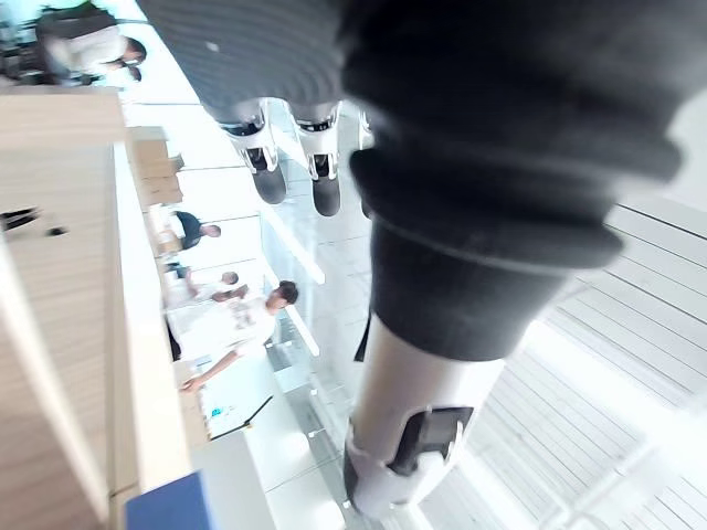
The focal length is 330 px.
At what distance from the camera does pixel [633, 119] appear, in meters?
0.057 meters from the camera.
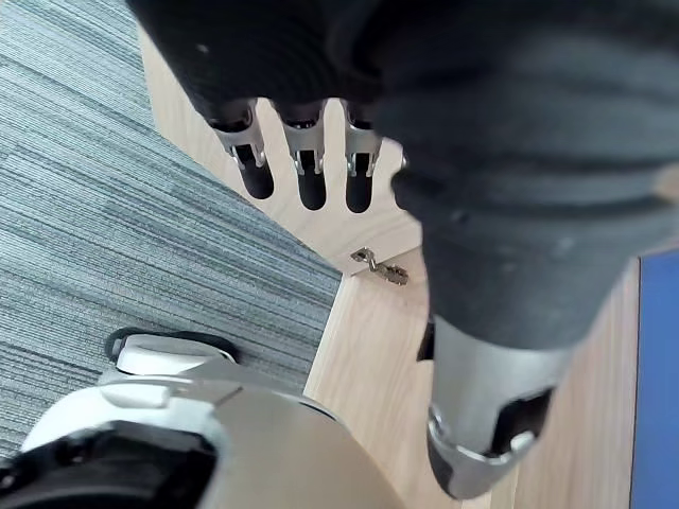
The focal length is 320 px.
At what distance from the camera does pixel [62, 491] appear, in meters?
0.064 meters from the camera.
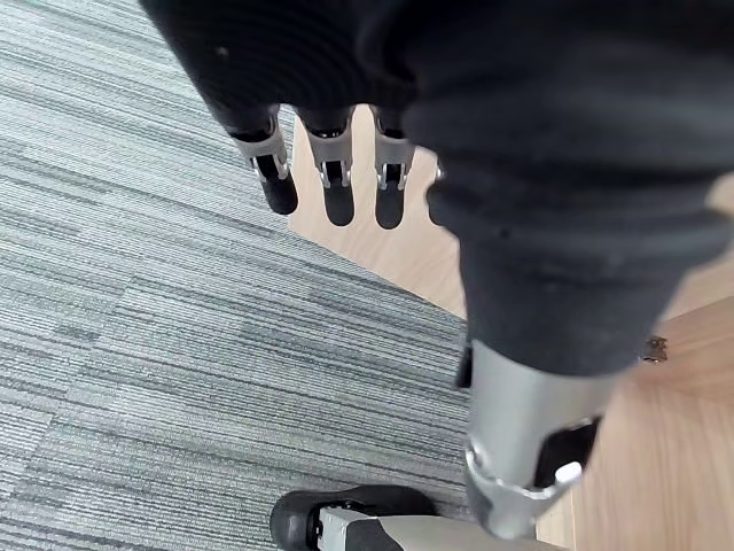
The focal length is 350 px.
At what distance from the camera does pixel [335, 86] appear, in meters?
0.065 meters from the camera.
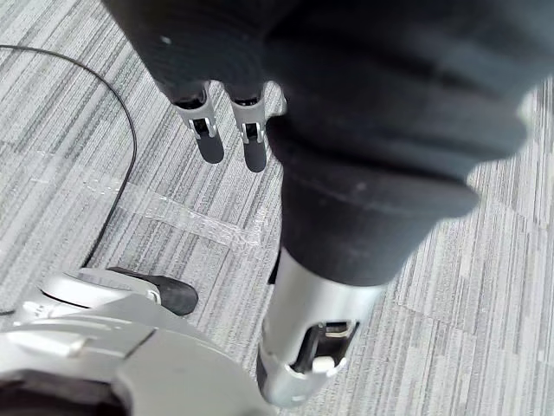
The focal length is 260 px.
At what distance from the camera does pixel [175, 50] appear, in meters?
0.063 meters from the camera.
